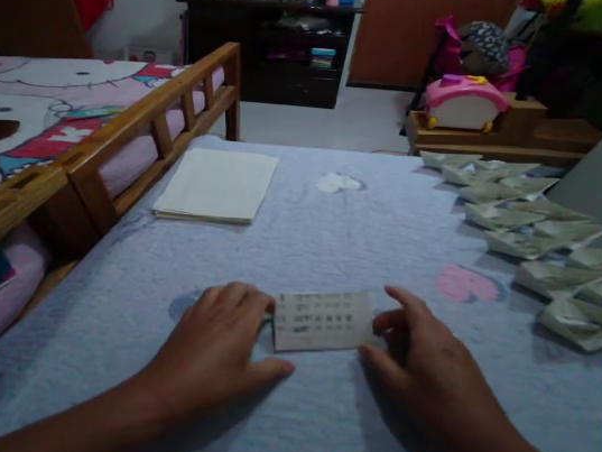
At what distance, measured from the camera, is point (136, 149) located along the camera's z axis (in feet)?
1.943

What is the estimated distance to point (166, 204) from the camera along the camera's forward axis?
1.557 ft

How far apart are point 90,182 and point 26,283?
0.584ft

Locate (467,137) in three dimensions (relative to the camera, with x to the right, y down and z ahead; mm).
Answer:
(583, -419, 1201)

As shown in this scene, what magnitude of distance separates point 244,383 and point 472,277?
0.301 metres

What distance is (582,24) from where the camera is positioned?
4.384 feet

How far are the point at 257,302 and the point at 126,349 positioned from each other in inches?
5.37

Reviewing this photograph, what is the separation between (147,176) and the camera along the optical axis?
2.189ft

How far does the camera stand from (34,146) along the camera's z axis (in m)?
0.686

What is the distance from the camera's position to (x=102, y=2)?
1.789 meters

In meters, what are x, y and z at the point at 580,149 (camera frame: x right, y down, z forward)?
(0.923, -0.350, 1.173)

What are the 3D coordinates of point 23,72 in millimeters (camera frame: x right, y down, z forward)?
(-930, -672, 978)

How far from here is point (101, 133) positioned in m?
0.487

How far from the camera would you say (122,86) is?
0.934 metres

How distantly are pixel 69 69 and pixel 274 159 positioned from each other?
1.012 meters

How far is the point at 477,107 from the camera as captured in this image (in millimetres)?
1096

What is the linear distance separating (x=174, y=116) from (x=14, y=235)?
464 millimetres

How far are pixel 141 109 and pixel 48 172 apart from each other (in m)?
0.242
